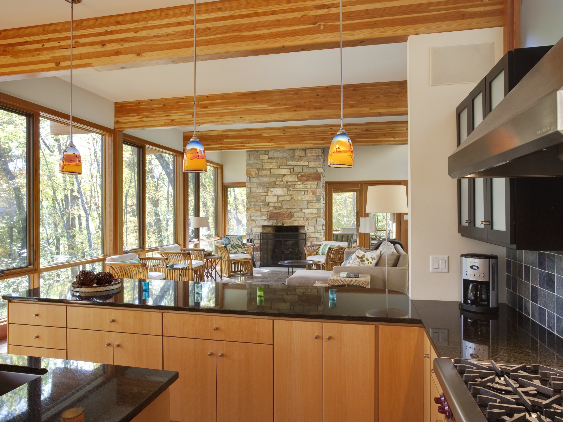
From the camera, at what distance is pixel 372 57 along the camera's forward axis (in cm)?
426

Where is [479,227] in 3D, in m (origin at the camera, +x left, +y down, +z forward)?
(-1.13, 0.10, 2.14)

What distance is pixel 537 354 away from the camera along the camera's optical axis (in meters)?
1.60

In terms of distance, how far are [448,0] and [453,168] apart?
5.68 ft

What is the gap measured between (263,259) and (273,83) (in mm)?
5279

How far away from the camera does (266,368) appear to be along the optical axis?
2.22 meters

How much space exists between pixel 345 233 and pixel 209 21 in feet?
23.1

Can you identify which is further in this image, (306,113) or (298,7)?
(306,113)

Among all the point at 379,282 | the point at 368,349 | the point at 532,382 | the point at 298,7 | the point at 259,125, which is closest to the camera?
the point at 532,382

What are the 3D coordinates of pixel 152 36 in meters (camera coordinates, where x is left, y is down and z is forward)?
(1.08, -1.46, 3.05)

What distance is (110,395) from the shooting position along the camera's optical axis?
120 cm

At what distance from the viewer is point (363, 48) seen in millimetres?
3955

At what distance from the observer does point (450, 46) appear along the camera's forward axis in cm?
260

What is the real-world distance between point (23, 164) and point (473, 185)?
4.90m

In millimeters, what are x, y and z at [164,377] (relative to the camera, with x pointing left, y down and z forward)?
(435, 618, 1350)

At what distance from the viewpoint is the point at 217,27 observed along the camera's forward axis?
293 cm

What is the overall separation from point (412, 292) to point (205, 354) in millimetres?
1473

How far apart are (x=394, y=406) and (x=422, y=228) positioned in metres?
1.16

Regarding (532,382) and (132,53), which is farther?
(132,53)

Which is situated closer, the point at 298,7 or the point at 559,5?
the point at 559,5

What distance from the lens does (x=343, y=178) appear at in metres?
9.93

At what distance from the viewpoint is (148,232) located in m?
7.09

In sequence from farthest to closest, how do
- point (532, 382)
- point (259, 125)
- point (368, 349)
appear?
point (259, 125) → point (368, 349) → point (532, 382)
